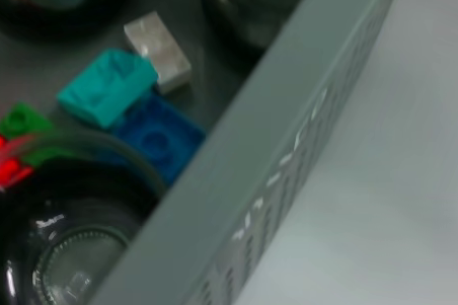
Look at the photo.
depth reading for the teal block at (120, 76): 25.0 cm
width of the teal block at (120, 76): 3.5 cm
